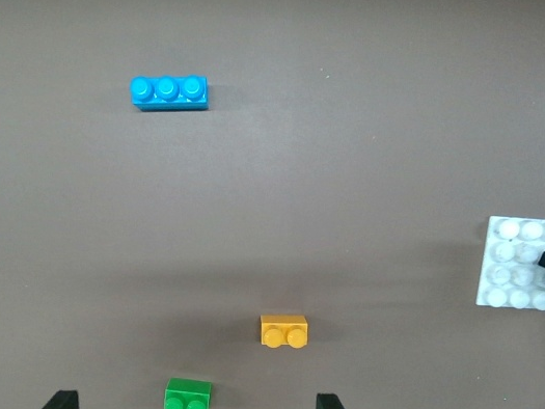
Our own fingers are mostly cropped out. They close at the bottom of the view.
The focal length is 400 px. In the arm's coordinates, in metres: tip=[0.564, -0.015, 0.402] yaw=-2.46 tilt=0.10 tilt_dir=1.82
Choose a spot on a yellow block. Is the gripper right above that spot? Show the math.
Yellow block: pixel (279, 328)
Going straight down, the gripper lands at: (228, 242)
Error right in the image: about 0.067 m
Error up in the image: about -0.112 m
Image right, in the arm's axes = (cos(yaw), sin(yaw)) = (cos(-2.46), sin(-2.46)) = (-0.777, -0.630)
Image up, in the arm's axes = (-sin(yaw), cos(yaw)) = (0.630, -0.777)
Move = error right * image right + error up * image up = 0.067 * (-0.777, -0.630) + (-0.112) * (0.630, -0.777) = (-0.123, 0.045) m
New position = tip + move = (0.564, -0.015) + (-0.123, 0.045) = (0.441, 0.030) m
Length of the move = sqrt((-0.123)^2 + 0.045^2) = 0.131 m
Lined up (within 0.02 m)? 0.131 >= 0.02, so no
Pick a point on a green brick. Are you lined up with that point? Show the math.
Green brick: pixel (187, 396)
Going straight down, the gripper lands at: (228, 242)
Error right in the image: about -0.062 m
Error up in the image: about -0.210 m
Image right, in the arm's axes = (cos(yaw), sin(yaw)) = (cos(-2.46), sin(-2.46)) = (-0.777, -0.630)
Image up, in the arm's axes = (-sin(yaw), cos(yaw)) = (0.630, -0.777)
Move = error right * image right + error up * image up = -0.062 * (-0.777, -0.630) + (-0.210) * (0.630, -0.777) = (-0.084, 0.202) m
New position = tip + move = (0.564, -0.015) + (-0.084, 0.202) = (0.480, 0.187) m
Length of the move = sqrt((-0.084)^2 + 0.202^2) = 0.219 m
Lined up (within 0.02 m)? 0.219 >= 0.02, so no
